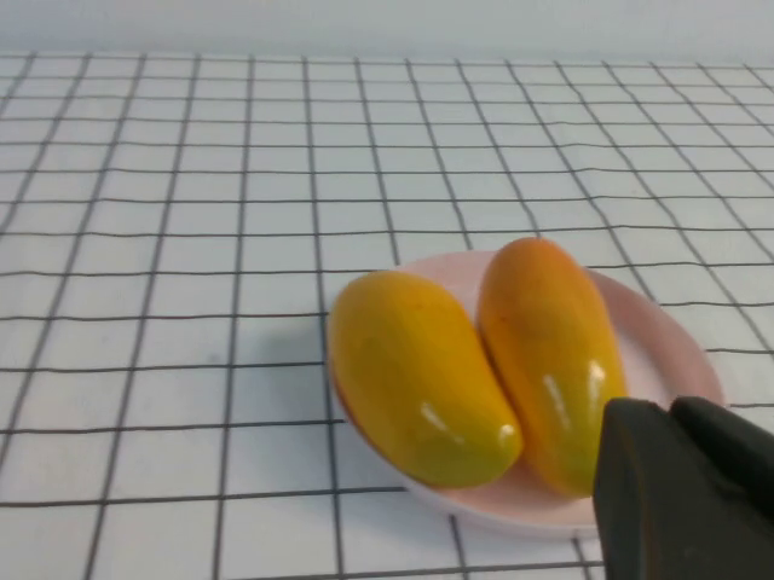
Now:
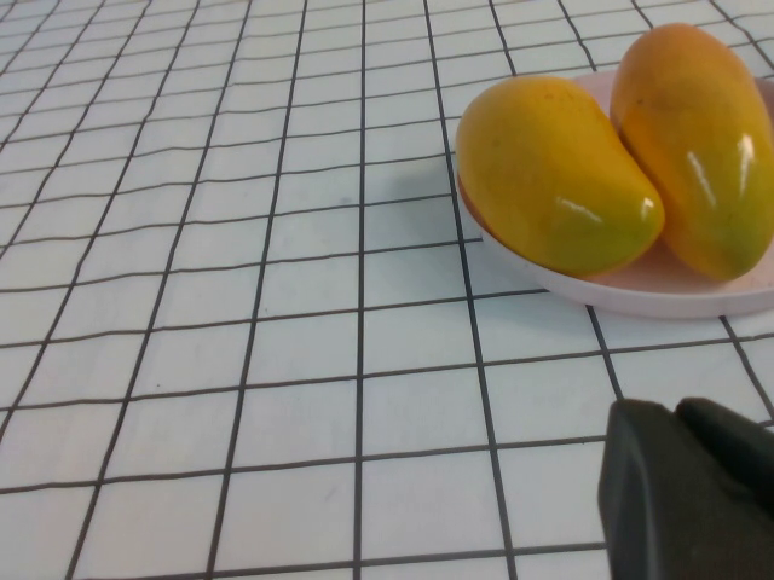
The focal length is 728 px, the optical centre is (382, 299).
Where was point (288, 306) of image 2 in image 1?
[142, 487]
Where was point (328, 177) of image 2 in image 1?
[197, 326]
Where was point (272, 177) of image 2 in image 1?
[136, 320]
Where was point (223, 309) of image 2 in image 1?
[68, 487]
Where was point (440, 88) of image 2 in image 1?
[319, 235]
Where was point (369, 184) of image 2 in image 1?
[240, 340]
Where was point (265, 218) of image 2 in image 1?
[125, 371]
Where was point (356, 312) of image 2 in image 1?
[215, 500]
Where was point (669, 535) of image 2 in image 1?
on the gripper
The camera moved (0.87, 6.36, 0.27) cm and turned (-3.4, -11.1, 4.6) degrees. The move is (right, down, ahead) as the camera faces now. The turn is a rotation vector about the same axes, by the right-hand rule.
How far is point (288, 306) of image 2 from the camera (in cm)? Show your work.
Same point in image 1: (142, 487)
Lens distortion: small
Corrected for the turn = (142, 487) rotated by (3.4, 11.1, -4.6) degrees = (306, 447)
Shift in y = 447 - 306 = 141 px
Pixels from centre = 447 - 299 = 148 px
Depth = (focal length * move down - pixels from centre * move ahead) / shift = (728 * 6.36 - 148 * 0.27) / 141 = (4630.08 - 39.96) / 141 = 4590.12 / 141 = 32.6 cm
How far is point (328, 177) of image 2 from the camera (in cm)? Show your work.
Same point in image 1: (197, 326)
Lens distortion: small
Corrected for the turn = (197, 326) rotated by (3.4, 11.1, -4.6) degrees = (343, 291)
Shift in y = 291 - 177 = 114 px
Pixels from centre = 291 - 299 = -8 px
Depth = (focal length * move down - pixels from centre * move ahead) / shift = (728 * 6.36 - (-8) * 0.27) / 114 = (4630.08 - (-2.16)) / 114 = 4632.24 / 114 = 40.6 cm
